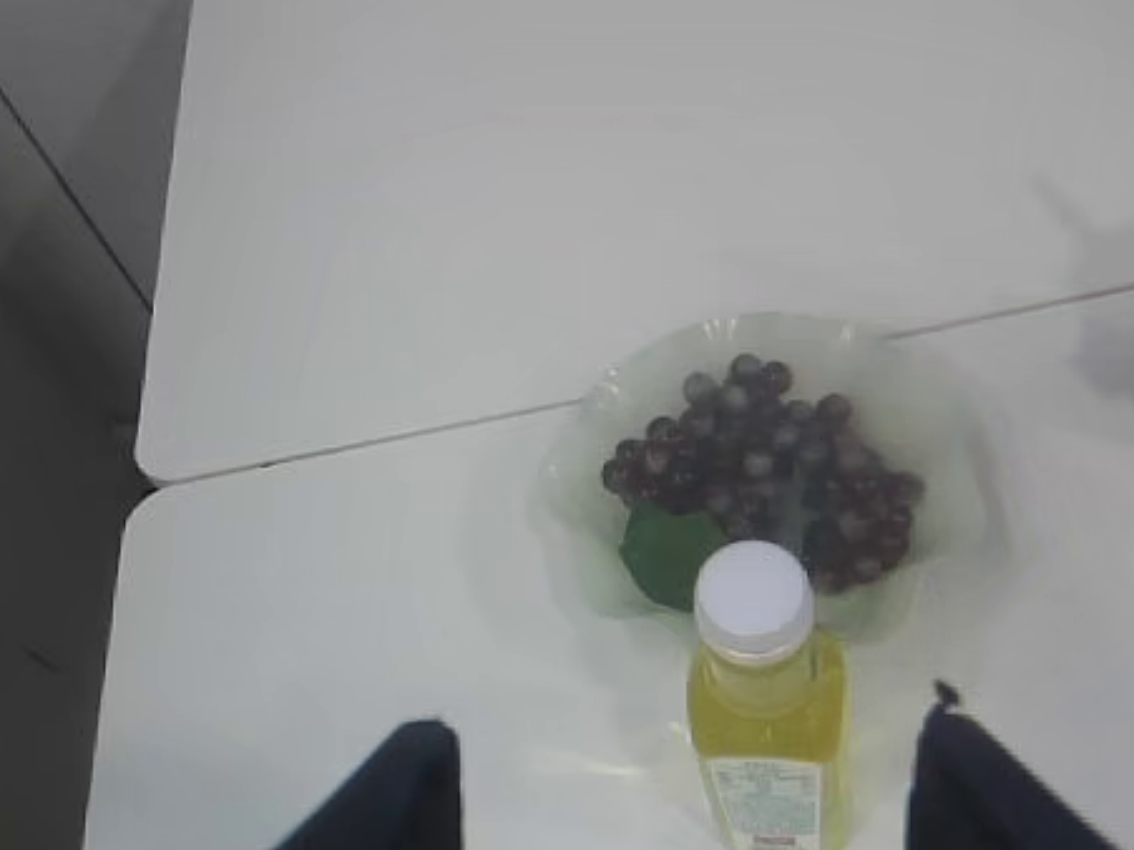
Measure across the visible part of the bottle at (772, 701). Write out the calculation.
Actual span ≈ 5.9 cm
Endpoints: (689, 703), (845, 700)
Span in the image = √((845 - 689)² + (703 - 700)²) = 156 px
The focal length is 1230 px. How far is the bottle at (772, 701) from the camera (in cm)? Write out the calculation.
Distance = focal length × actual span / span in the image = 1230 × 5.9 / 156 = 46.5 cm
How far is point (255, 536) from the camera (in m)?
0.717
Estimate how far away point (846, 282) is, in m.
0.764
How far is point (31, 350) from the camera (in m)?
1.386
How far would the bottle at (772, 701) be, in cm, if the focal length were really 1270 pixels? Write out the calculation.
Distance = focal length × actual span / span in the image = 1270 × 5.9 / 156 = 48.0 cm
